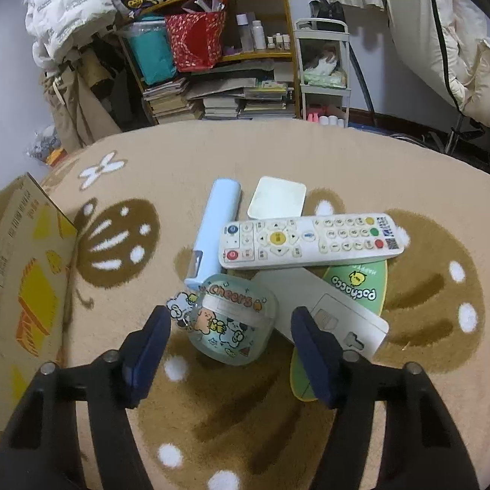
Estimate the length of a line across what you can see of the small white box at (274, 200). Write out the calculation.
Physical size ≈ 4.5 cm
Edges: (253, 196), (303, 206)
Size in the image = √((303 - 253)² + (206 - 196)²) = 51 px
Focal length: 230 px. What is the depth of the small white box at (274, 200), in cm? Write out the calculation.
Distance from the camera = focal length · physical size / size in the image = 230 · 4.5 / 51 = 20.3 cm
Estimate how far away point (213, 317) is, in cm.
14.1
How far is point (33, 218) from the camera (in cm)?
16.8
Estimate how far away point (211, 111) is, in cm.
88.8
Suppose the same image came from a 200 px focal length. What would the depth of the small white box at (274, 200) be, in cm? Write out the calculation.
Distance from the camera = focal length · physical size / size in the image = 200 · 4.5 / 51 = 17.6 cm
